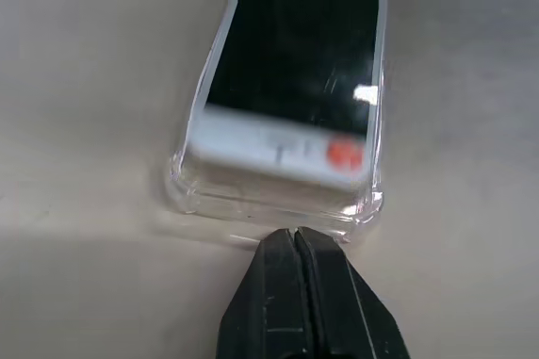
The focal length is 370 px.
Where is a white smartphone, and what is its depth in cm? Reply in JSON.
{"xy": [288, 103], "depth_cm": 10.6}
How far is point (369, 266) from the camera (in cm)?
10.5
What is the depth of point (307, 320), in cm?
6.2
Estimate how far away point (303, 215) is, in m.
0.108
